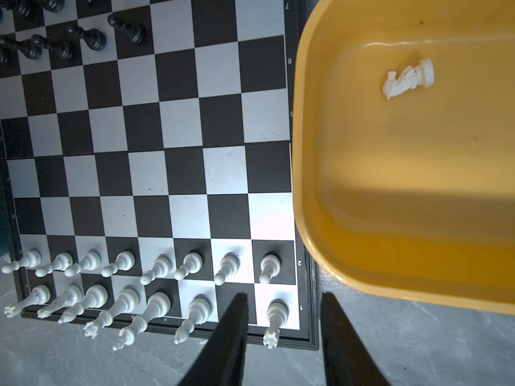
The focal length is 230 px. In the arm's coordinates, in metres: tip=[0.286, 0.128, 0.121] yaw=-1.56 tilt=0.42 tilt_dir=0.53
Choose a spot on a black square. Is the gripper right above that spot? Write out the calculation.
Black square: pixel (262, 52)
Where the gripper would land: (305, 229)
Error right in the image ≈ -0.034 m
Error up in the image ≈ 0.125 m
Image right, in the arm's axes = (cos(yaw), sin(yaw)) = (cos(-1.56), sin(-1.56)) = (0.011, -1.000)
Image up, in the arm's axes = (-sin(yaw), cos(yaw)) = (1.000, 0.011)
Move = error right × image right + error up × image up = -0.034 × (0.011, -1.000) + 0.125 × (1.000, 0.011) = (0.125, 0.035) m
New position = tip + move = (0.286, 0.128) + (0.125, 0.035) = (0.411, 0.163) m
Distance to move = √(0.125² + 0.035²) = 0.130 m
Lined up (within 0.02 m)? 0.130 ≥ 0.02, so no
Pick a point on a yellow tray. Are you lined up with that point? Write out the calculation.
Yellow tray: pixel (458, 184)
Where the gripper would land: (305, 229)
Error right in the image ≈ 0.110 m
Error up in the image ≈ 0.034 m
Image right, in the arm's axes = (cos(yaw), sin(yaw)) = (cos(-1.56), sin(-1.56)) = (0.011, -1.000)
Image up, in the arm's axes = (-sin(yaw), cos(yaw)) = (1.000, 0.011)
Move = error right × image right + error up × image up = 0.110 × (0.011, -1.000) + 0.034 × (1.000, 0.011) = (0.035, -0.110) m
New position = tip + move = (0.286, 0.128) + (0.035, -0.110) = (0.321, 0.018) m
Distance to move = √(0.035² + (-0.110)²) = 0.115 m
Lined up (within 0.02 m)? 0.115 ≥ 0.02, so no
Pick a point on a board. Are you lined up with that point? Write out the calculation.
Board: pixel (142, 137)
Where the gripper would land: (305, 229)
Error right in the image ≈ -0.139 m
Error up in the image ≈ 0.068 m
Image right, in the arm's axes = (cos(yaw), sin(yaw)) = (cos(-1.56), sin(-1.56)) = (0.011, -1.000)
Image up, in the arm's axes = (-sin(yaw), cos(yaw)) = (1.000, 0.011)
Move = error right × image right + error up × image up = -0.139 × (0.011, -1.000) + 0.068 × (1.000, 0.011) = (0.066, 0.140) m
New position = tip + move = (0.286, 0.128) + (0.066, 0.140) = (0.352, 0.268) m
Distance to move = √(0.066² + 0.140²) = 0.155 m
Lined up (within 0.02 m)? 0.155 ≥ 0.02, so no
